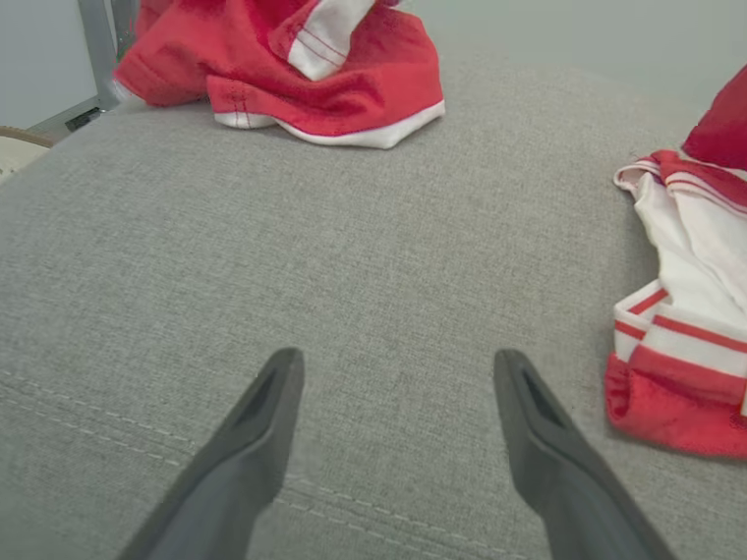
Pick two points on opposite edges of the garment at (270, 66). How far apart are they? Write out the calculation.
Physical size: about 16.9 cm
Opposite edges: (123, 57), (438, 78)
Size in pixels = sqrt((438 - 123)^2 + (78 - 57)^2) = 316 px
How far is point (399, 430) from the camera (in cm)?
16.6
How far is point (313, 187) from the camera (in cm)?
22.2
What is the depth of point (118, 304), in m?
0.176
